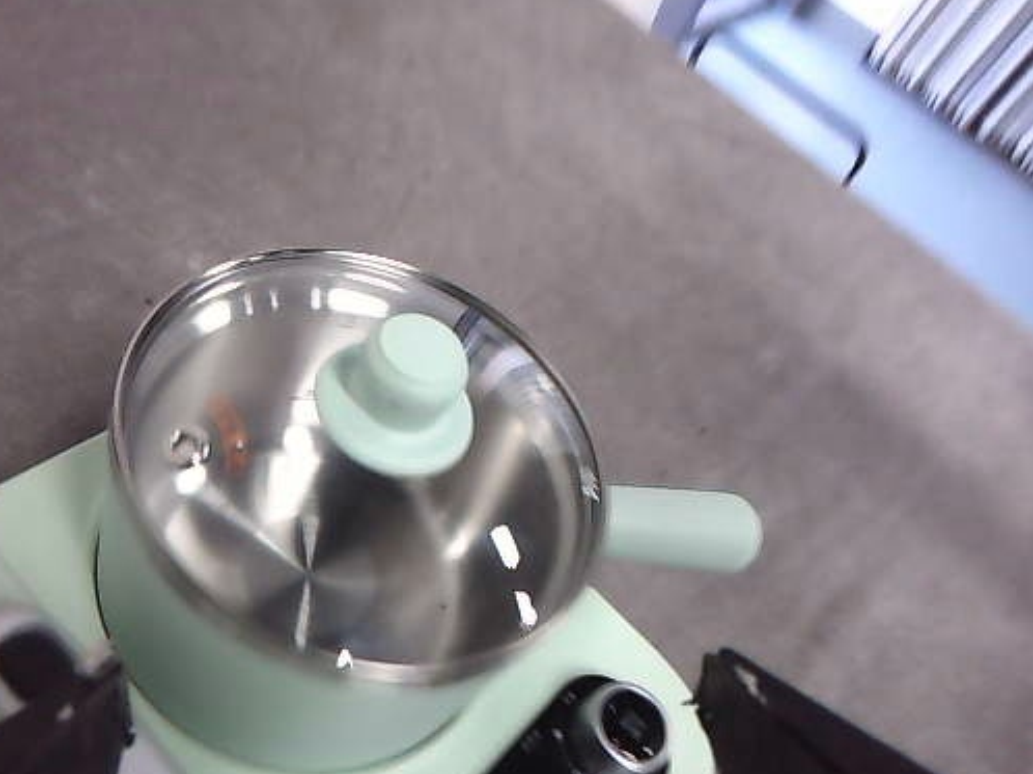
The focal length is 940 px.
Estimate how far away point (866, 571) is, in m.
0.543
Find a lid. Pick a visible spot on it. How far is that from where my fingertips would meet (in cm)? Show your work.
Where the fingertips would meet: pixel (425, 683), depth ≈ 12.3 cm
Lid: pixel (405, 559), depth ≈ 27.6 cm
Forward = object depth − fingertip depth = 27.6 − 12.3 = 15.3 cm
Right of the fingertips ≈ -0.5 cm
Down from the fingertips ≈ 0.0 cm
Distance = √(forward² + right² + down²) = √(15.3² + (-0.5)² + 0.0²) = 15.3 cm
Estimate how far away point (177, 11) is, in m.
0.637
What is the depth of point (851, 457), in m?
0.599
